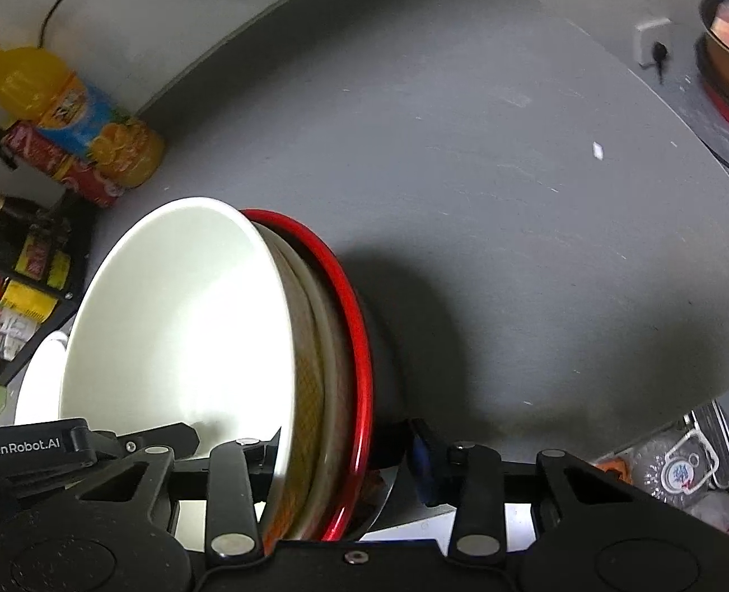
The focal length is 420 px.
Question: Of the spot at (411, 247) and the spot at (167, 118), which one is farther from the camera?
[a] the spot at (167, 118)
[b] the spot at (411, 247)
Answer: [a] the spot at (167, 118)

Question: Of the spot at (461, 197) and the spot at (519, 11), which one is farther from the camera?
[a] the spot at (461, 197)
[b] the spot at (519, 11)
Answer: [b] the spot at (519, 11)

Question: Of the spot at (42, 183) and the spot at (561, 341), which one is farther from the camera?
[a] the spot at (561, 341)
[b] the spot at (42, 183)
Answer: [b] the spot at (42, 183)

